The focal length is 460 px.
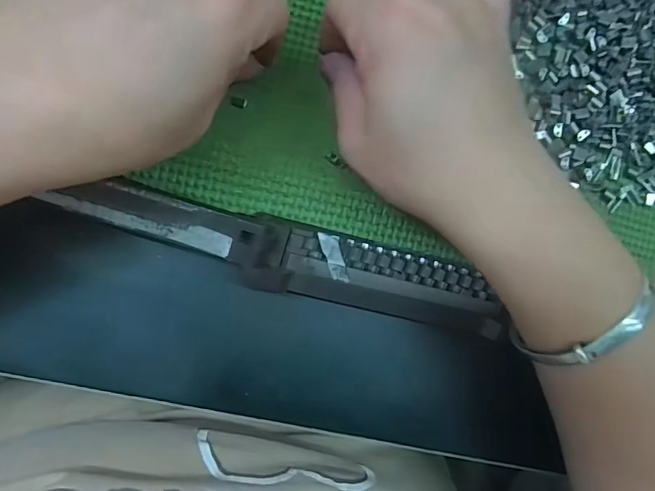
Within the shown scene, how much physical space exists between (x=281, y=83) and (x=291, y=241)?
7.6cm

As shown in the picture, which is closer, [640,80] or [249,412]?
[249,412]

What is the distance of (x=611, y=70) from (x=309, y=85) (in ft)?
0.507

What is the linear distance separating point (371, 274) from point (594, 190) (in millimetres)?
131

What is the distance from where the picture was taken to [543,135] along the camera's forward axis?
0.238 meters

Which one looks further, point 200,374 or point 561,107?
point 561,107

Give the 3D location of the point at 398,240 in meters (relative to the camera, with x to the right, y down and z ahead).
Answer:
(0.035, -0.002, 0.228)

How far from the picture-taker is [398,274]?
217 mm

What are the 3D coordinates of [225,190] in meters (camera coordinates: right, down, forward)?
(-0.047, -0.025, 0.209)

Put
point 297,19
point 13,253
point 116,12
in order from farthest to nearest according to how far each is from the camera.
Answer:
point 297,19, point 13,253, point 116,12

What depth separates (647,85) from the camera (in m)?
0.245

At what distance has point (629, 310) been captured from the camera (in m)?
0.164

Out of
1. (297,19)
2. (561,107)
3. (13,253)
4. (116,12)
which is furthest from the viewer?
(561,107)

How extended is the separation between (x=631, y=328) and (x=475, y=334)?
0.075 meters

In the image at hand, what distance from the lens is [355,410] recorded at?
0.234 meters

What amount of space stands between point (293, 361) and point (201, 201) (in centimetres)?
9.0

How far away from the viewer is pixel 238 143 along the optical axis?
0.212m

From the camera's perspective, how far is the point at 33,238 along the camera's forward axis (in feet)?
0.650

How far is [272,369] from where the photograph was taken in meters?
0.224

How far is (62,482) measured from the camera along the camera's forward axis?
0.411 feet

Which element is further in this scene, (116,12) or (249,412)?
(249,412)

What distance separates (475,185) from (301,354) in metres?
0.119

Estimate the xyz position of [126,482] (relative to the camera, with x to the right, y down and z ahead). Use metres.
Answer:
(-0.059, 0.069, 0.131)
